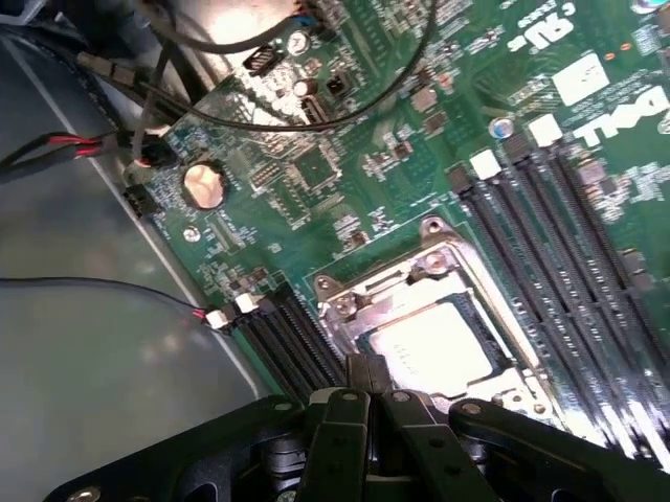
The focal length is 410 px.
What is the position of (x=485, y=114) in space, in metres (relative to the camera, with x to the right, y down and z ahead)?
(0.054, -0.051, 0.148)

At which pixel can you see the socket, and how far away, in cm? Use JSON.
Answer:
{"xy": [420, 323], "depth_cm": 17.6}

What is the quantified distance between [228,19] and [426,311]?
0.497 feet

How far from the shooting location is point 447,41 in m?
0.14

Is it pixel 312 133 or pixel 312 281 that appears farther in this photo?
pixel 312 281

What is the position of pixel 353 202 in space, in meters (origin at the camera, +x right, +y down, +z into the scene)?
(0.008, -0.023, 0.174)

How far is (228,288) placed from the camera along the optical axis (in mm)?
210

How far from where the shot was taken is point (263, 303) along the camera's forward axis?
0.18 meters

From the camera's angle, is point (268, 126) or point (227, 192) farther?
point (227, 192)

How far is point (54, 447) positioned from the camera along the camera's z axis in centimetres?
13.4

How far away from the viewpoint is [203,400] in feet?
0.62

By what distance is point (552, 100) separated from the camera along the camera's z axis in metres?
0.14

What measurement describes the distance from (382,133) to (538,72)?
0.06m

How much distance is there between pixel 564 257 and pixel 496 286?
1.06 inches

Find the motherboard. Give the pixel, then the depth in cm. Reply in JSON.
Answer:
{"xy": [314, 166], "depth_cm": 17.4}

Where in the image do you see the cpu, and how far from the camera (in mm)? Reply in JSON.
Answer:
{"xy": [428, 343], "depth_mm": 178}

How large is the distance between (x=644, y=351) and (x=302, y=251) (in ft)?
0.47

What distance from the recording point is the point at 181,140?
188 millimetres

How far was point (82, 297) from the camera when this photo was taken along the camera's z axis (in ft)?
0.54

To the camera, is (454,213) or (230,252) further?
(230,252)
